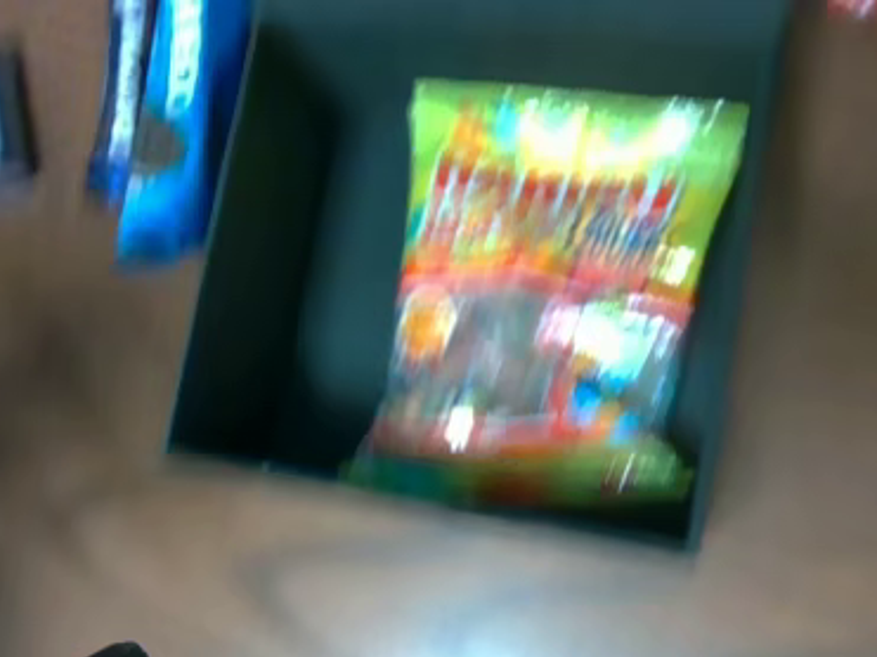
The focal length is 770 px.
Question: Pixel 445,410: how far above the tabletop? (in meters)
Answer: It's 0.027 m up.

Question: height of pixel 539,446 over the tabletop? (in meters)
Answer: Its height is 0.023 m.

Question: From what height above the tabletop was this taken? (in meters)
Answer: The camera is at 0.328 m.

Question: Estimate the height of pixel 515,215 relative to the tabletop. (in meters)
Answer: It's 0.023 m up.

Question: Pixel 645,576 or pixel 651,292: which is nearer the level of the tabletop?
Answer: Pixel 645,576 is lower.

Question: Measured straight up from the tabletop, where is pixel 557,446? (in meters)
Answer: Its height is 0.023 m.

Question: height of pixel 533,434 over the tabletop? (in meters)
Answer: Its height is 0.024 m.

